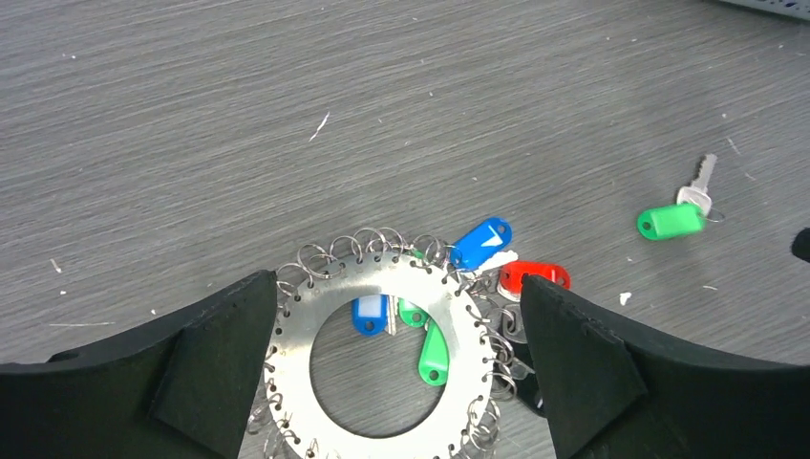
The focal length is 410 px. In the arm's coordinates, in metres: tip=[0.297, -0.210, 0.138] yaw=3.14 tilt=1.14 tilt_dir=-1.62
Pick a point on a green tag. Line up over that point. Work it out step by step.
Green tag: at (433, 354)
Going straight down, the gripper lands at: (382, 308)
Error right in the image ≈ 0.032 m
Error up in the image ≈ -0.028 m
Image right, in the arm's axes = (cos(yaw), sin(yaw)) = (cos(3.14), sin(3.14)) = (-1.000, 0.002)
Image up, in the arm's axes = (-sin(yaw), cos(yaw)) = (-0.002, -1.000)
Move = error right × image right + error up × image up = 0.032 × (-1.000, 0.002) + (-0.028) × (-0.002, -1.000) = (-0.032, 0.028) m
New position = tip + move = (0.297, -0.210) + (-0.032, 0.028) = (0.265, -0.182) m
Length of the move = √((-0.032)² + 0.028²) = 0.043 m
Lined up before moving (within 0.02 m)? 0.043 ≥ 0.02, so no
